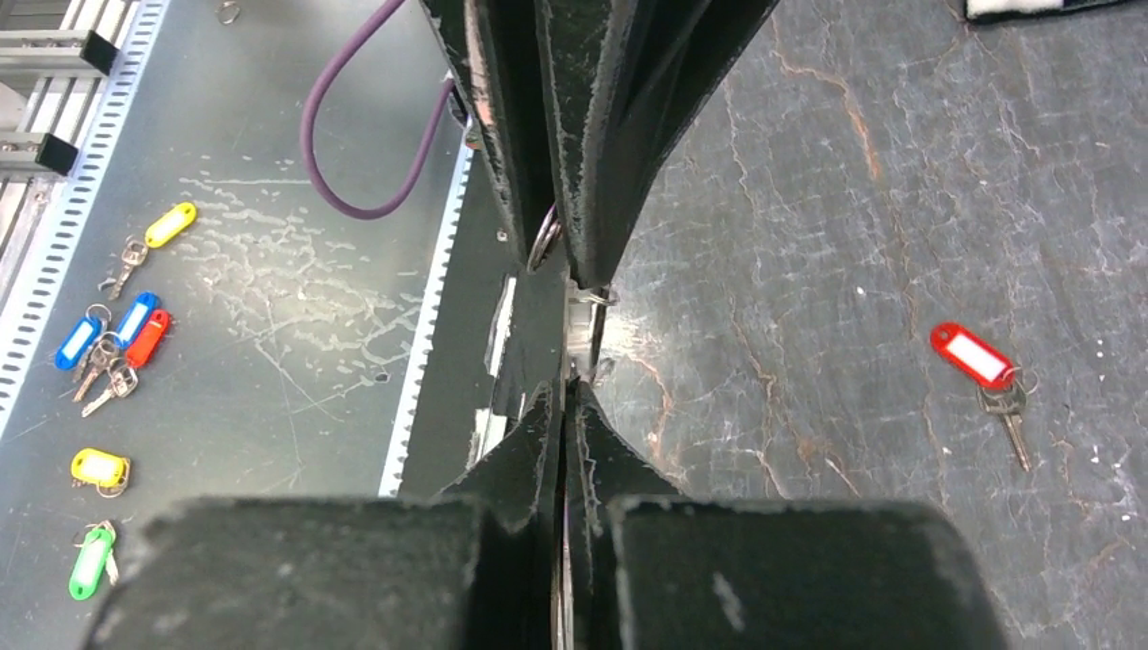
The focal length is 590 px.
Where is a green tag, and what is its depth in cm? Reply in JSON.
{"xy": [98, 540], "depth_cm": 42.0}
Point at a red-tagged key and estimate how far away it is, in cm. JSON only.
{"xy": [959, 345], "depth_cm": 34.6}
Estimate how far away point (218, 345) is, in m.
0.45
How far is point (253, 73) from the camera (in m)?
0.51
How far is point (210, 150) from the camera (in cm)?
50.0
